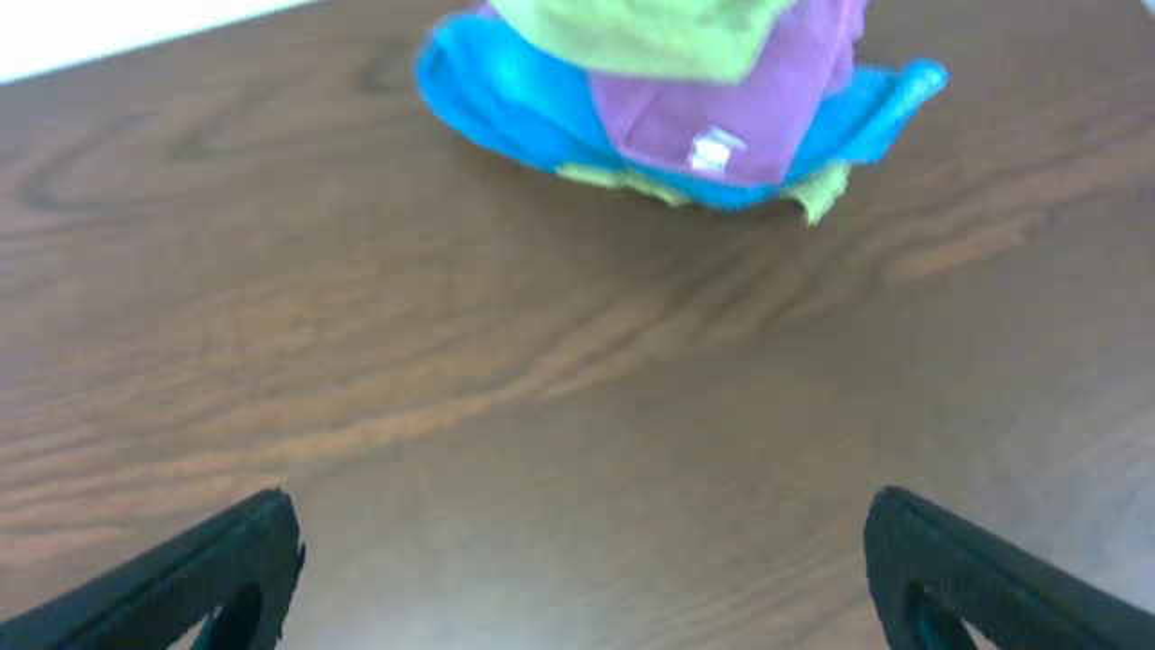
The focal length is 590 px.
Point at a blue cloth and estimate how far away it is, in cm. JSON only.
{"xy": [508, 92], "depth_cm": 36.3}
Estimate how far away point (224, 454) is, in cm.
34.5
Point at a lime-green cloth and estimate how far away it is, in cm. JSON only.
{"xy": [668, 38], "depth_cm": 30.1}
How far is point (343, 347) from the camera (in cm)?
36.2
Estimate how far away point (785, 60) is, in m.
0.330
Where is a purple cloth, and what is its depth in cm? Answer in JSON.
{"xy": [719, 132], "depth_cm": 34.4}
